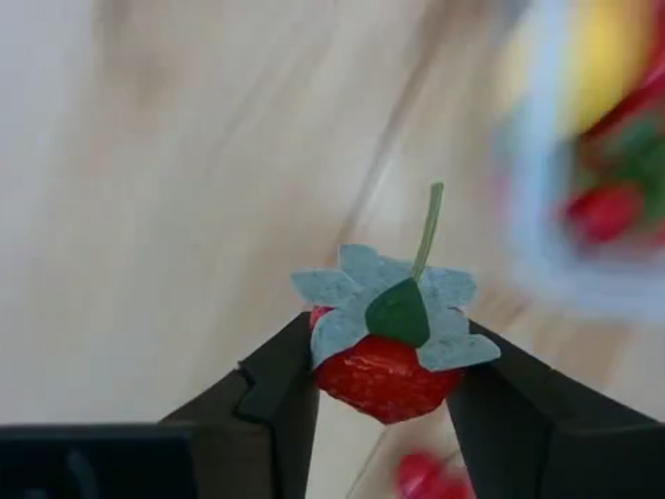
Where in the image can you see the red toy strawberry?
[380, 372]
Depth to the spot at pixel [101, 445], please. A rough figure will do. Spell it out.
three centimetres
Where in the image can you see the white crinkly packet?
not in the image
